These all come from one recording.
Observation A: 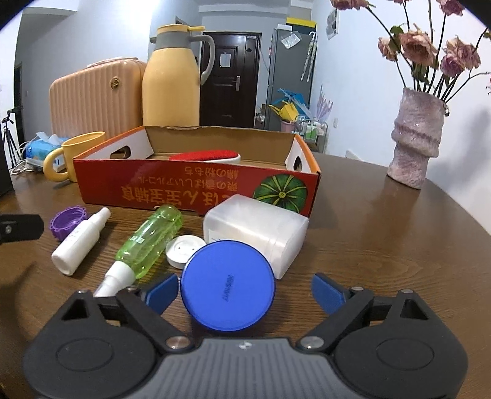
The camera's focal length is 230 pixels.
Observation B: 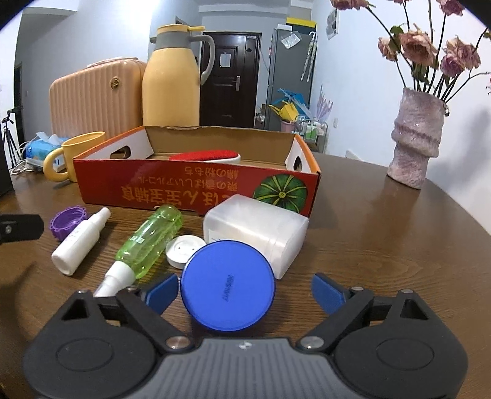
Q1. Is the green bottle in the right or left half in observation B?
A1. Left.

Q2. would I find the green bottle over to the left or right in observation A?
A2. Left.

